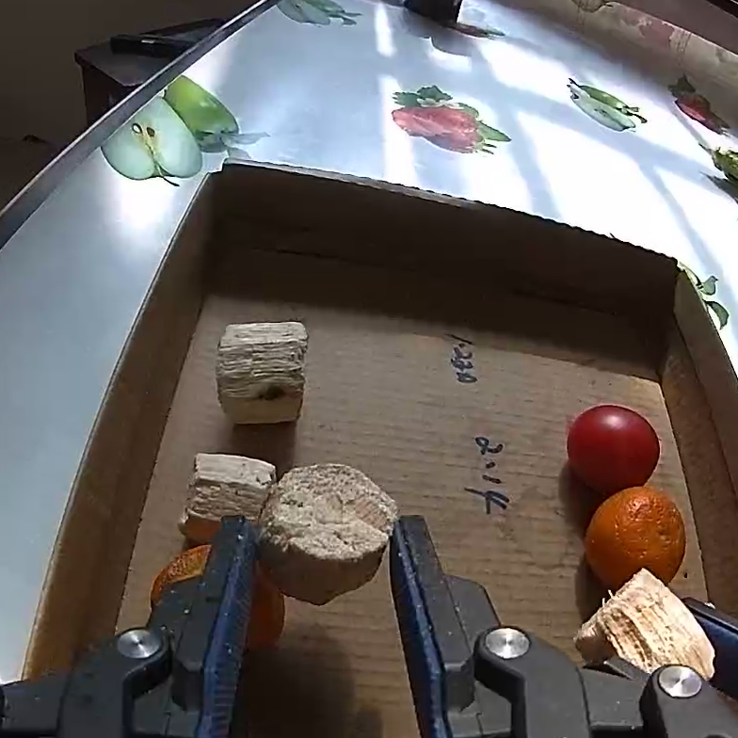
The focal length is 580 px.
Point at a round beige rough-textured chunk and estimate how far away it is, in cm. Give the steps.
Position in the image: (323, 526)
Opposite edges: (299, 599), (345, 465)
Apparent span = √((345 - 299)² + (599 - 465)²) = 142 px
Real span ≈ 3.1 cm
Distance from the camera = focal length × real span / apparent span = 580 × 3.1 / 142 = 12.7 cm
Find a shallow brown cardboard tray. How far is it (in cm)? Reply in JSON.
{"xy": [563, 318], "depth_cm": 22.8}
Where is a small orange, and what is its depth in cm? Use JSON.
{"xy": [636, 530], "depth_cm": 14.3}
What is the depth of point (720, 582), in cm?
15.8
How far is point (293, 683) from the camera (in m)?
0.134
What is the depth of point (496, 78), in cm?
39.2
